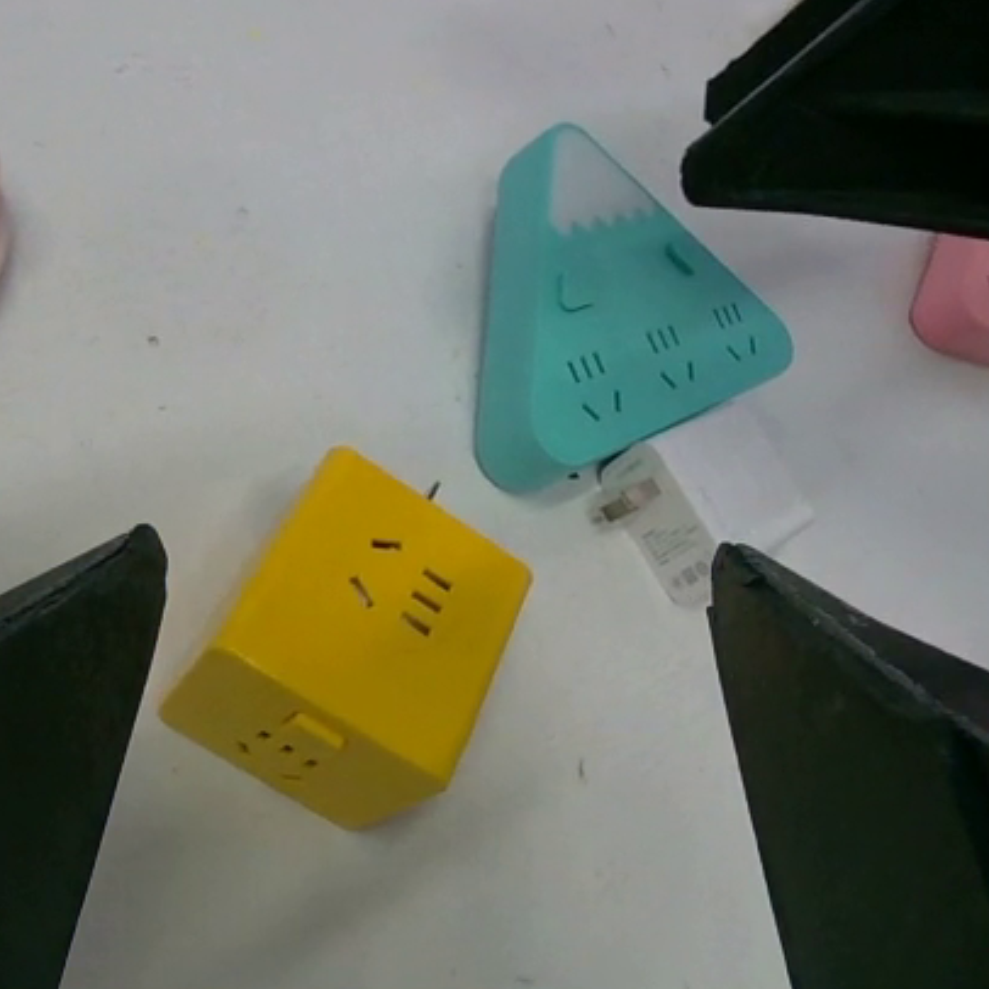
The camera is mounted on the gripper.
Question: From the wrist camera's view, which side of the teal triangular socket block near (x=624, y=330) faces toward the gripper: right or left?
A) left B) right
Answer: A)

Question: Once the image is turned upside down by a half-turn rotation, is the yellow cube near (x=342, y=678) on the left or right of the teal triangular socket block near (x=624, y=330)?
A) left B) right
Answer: B)

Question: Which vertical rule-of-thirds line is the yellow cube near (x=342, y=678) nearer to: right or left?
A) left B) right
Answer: A)

